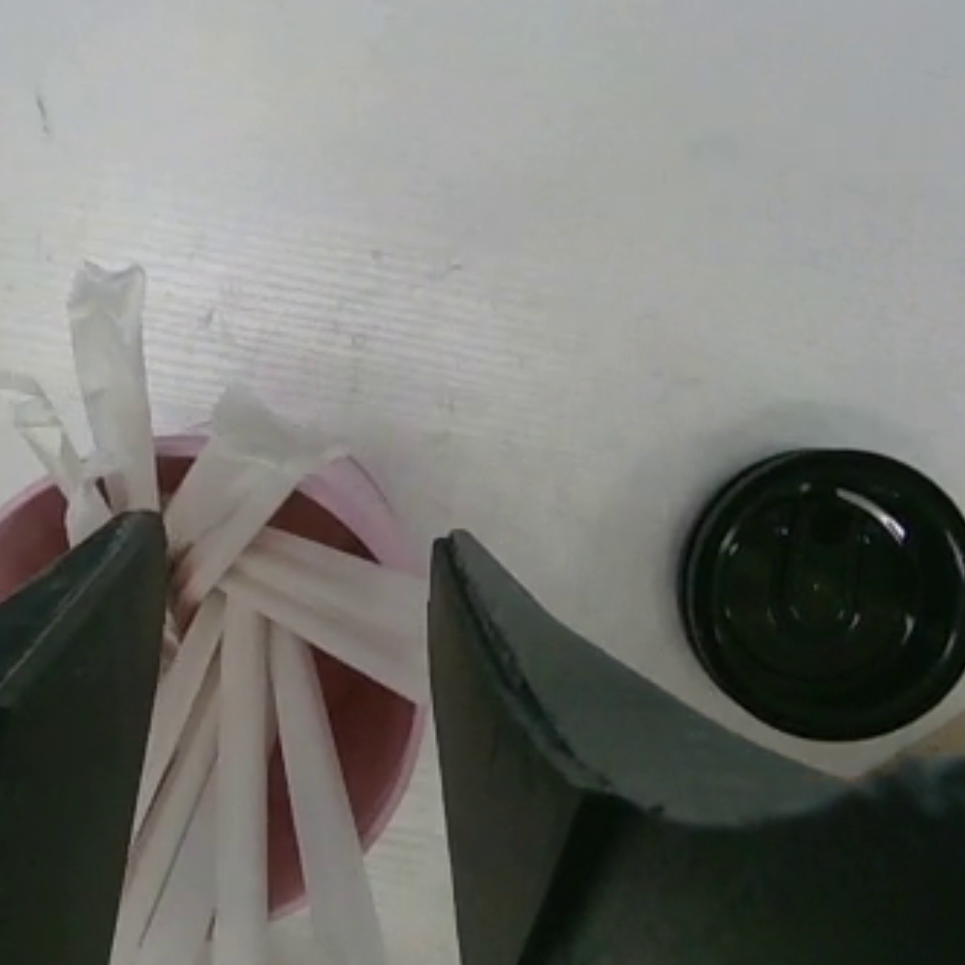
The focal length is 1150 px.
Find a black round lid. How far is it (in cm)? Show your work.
Pixel: (832, 576)
Edges: (832, 451), (832, 739)
Apparent size = 739 - 451 = 288 px
Real size ≈ 8.9 cm
Distance from the camera = focal length · real size / apparent size = 1150 · 8.9 / 288 = 35.5 cm
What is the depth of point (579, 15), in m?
0.38
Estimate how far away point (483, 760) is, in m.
0.09
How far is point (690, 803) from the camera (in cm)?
6.5
